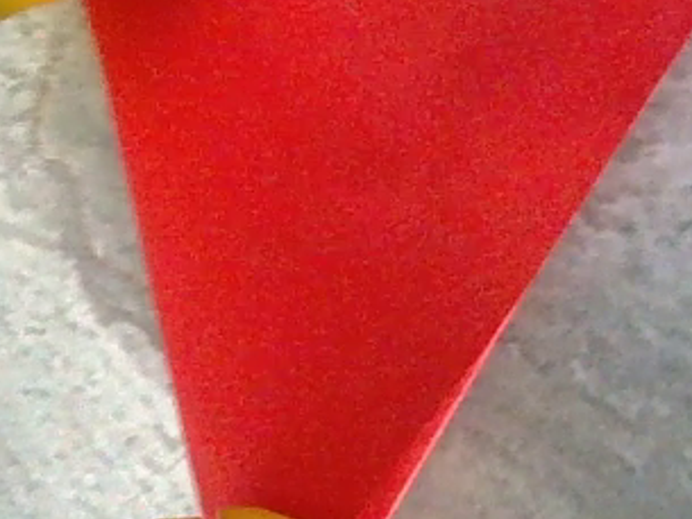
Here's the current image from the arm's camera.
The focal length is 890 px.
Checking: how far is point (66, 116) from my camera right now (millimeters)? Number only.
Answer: 115
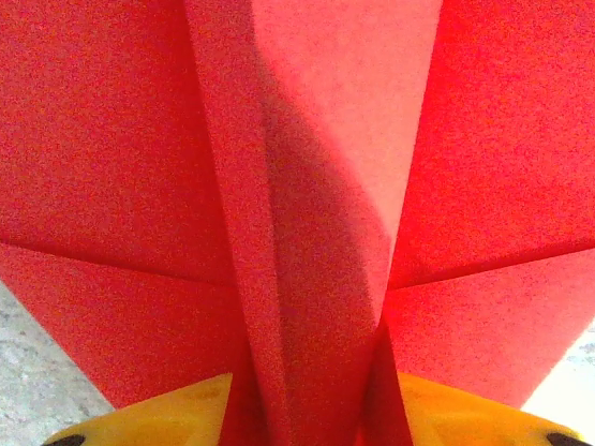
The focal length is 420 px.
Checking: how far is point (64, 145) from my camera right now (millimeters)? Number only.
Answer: 84
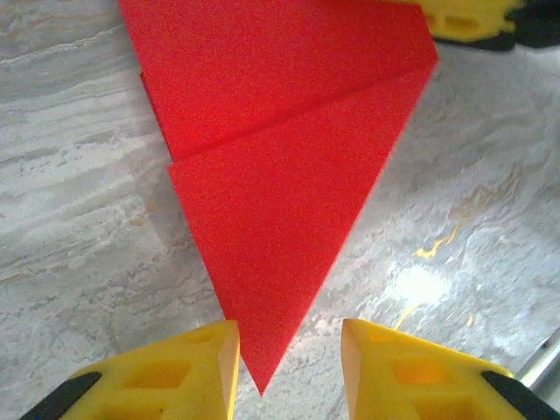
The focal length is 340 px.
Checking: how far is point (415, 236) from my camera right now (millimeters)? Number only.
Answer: 164
